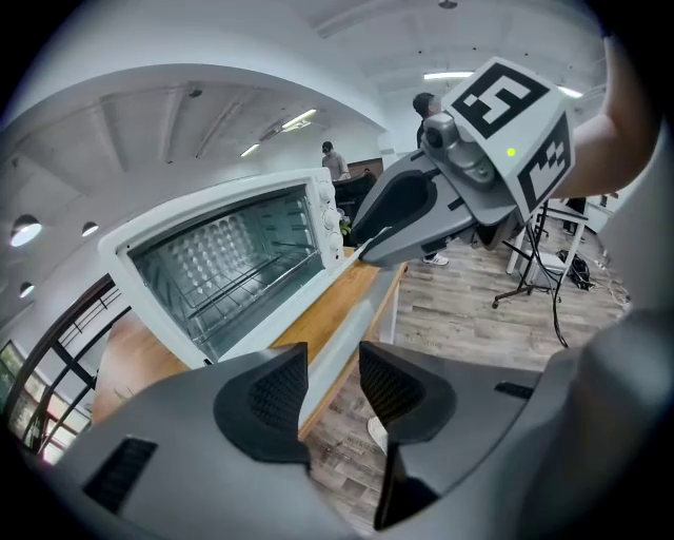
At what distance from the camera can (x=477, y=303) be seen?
1058 millimetres

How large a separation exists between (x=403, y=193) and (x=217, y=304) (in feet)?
1.545

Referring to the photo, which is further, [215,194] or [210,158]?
[210,158]

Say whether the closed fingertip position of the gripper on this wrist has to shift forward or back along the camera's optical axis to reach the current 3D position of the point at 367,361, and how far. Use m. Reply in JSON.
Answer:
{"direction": "back", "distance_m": 0.025}

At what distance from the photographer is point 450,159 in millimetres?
86

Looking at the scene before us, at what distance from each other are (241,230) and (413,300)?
132.7cm

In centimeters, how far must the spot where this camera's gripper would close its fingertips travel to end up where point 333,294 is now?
25.7

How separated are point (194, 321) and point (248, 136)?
5845mm

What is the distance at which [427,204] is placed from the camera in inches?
4.17

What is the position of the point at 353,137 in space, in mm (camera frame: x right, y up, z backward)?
(492, 3713, -3813)

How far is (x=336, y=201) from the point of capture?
853 mm

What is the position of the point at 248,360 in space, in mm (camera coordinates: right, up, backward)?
(-40, -43, -61)

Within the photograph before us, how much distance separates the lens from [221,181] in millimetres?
4276

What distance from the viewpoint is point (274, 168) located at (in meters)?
4.679

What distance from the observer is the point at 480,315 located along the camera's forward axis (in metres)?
0.955

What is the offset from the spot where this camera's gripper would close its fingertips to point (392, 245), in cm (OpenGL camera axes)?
(3.6, 7.0, -1.0)

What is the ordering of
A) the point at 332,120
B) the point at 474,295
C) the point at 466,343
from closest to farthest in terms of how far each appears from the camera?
1. the point at 466,343
2. the point at 474,295
3. the point at 332,120

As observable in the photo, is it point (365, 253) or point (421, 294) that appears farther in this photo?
point (421, 294)

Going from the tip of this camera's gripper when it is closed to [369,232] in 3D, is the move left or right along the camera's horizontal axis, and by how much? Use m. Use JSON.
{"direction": "right", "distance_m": 0.028}

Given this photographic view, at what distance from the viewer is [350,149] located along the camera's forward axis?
4.050 metres

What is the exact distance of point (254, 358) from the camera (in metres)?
0.064

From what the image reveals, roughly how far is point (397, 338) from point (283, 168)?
18.551 feet

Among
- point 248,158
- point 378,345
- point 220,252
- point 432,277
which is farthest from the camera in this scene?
point 248,158

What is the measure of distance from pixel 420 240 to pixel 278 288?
356 mm

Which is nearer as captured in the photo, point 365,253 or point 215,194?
point 365,253

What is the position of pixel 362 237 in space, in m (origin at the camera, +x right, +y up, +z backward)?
(0.029, 0.032, -0.170)

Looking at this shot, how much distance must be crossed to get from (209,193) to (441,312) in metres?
1.431
